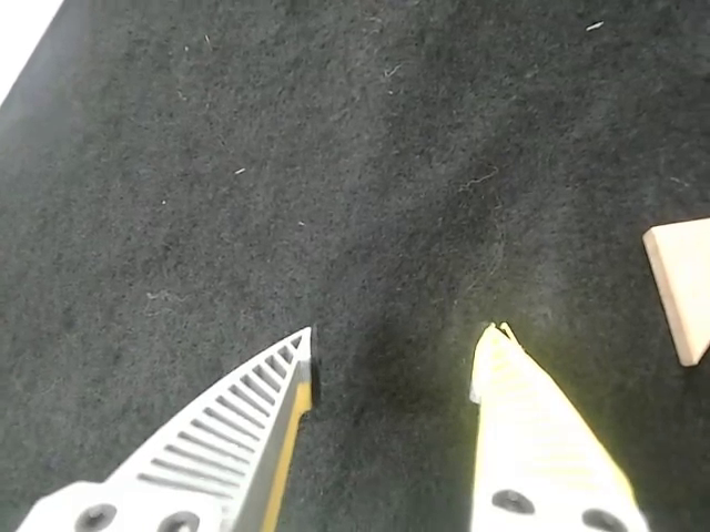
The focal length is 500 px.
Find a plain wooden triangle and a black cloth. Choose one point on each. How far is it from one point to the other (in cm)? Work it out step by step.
Plain wooden triangle: pixel (680, 288), depth ≈ 12.1 cm
Black cloth: pixel (333, 133), depth ≈ 15.2 cm
Gap across the image ≈ 9.5 cm
Depth gap = 15.2 − 12.1 = 3.1 cm
Total distance = √(gap across the image² + depth gap²) = √(9.5² + 3.1²) = 10.0 cm
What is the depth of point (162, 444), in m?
0.087
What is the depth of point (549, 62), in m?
0.146
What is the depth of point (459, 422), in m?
0.133
